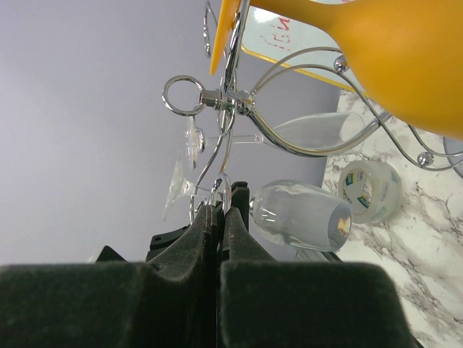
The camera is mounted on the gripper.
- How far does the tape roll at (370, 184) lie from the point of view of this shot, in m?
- 0.46 m
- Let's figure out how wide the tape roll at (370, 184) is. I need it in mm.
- 113 mm
